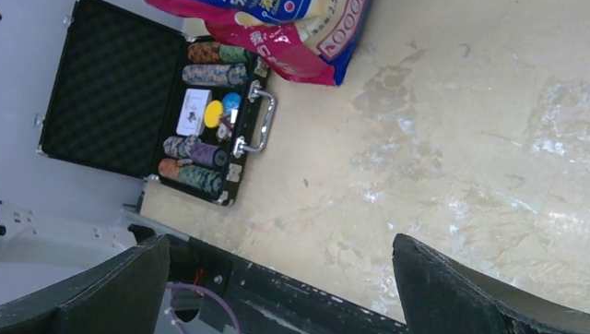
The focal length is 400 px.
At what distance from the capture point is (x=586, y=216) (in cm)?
38.4

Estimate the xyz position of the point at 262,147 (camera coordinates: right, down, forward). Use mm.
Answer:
(-55, -32, 665)

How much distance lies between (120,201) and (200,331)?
389mm

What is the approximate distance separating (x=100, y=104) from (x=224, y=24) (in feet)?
1.296

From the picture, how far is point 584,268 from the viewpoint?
37.6cm

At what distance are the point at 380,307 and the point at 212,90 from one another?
19.08 inches

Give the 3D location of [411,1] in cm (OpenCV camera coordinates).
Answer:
(15.4, -21.9, 55.1)

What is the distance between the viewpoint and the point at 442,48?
1.671ft

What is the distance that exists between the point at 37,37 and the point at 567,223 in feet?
2.874

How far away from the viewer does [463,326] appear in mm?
88

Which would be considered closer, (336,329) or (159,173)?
(336,329)

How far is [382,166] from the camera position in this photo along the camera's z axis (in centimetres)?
52.8

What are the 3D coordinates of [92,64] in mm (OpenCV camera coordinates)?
(-371, -188, 730)

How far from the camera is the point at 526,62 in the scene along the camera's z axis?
447 mm

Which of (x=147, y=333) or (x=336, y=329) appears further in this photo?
(x=336, y=329)

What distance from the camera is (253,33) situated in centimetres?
49.9

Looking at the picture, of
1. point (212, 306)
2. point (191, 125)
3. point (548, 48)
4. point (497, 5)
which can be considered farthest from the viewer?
point (191, 125)

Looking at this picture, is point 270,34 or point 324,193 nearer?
point 270,34

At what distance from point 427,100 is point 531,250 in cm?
21.0

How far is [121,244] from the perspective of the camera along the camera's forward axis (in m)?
0.554

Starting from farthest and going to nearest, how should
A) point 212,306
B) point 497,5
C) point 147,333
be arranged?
point 212,306
point 497,5
point 147,333

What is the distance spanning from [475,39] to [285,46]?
22.6 cm

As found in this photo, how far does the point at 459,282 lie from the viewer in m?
0.095
